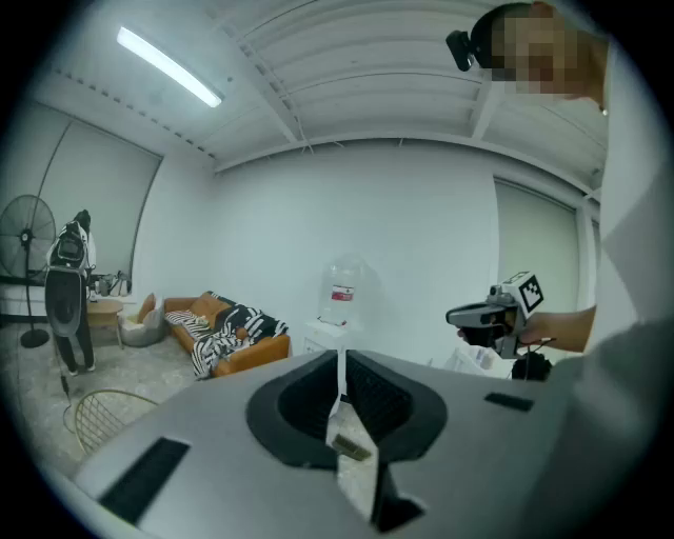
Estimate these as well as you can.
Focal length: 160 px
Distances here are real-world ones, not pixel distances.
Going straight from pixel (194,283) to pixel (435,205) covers 3.69 meters.
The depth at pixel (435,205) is 1.25 meters.
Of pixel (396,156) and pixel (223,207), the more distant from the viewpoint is pixel (223,207).
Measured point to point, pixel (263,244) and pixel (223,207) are 1.27 meters apart.
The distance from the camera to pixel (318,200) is 1.61 meters.
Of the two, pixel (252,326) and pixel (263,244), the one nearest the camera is pixel (252,326).
